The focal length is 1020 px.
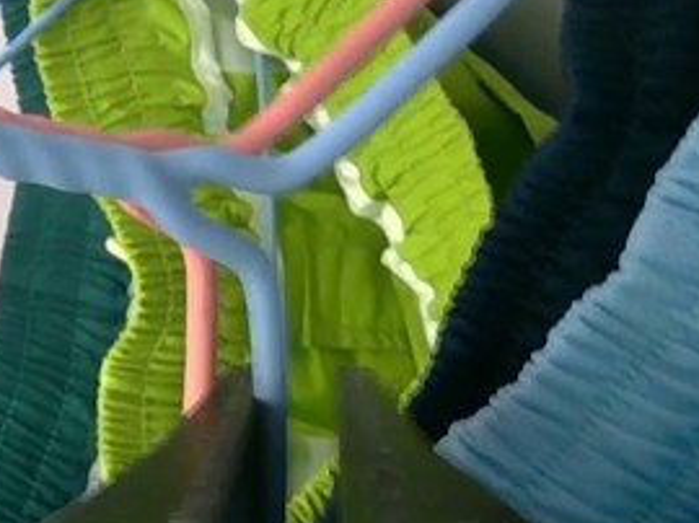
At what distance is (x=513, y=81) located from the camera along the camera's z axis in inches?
13.76

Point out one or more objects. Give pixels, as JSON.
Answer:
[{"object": "blue hanger", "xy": [270, 169]}]

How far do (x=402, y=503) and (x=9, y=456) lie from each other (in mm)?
246

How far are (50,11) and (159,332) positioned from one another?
0.095 meters

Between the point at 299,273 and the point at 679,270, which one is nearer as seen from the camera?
the point at 679,270

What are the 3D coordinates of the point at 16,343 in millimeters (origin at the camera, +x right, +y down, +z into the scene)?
(-107, 26, 320)

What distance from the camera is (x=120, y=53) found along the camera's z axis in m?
0.297

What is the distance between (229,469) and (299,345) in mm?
203

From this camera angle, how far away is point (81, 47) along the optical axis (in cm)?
28.9

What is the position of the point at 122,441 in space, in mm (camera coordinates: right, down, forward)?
(-58, 46, 258)

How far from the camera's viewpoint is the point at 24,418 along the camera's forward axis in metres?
0.313

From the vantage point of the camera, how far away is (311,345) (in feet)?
1.005

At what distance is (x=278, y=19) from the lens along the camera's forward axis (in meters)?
0.298

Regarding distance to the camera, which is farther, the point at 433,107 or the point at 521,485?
the point at 433,107

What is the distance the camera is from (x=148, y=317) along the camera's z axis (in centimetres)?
26.5

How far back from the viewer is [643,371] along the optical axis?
0.135 m

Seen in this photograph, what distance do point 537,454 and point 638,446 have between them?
0.013 m
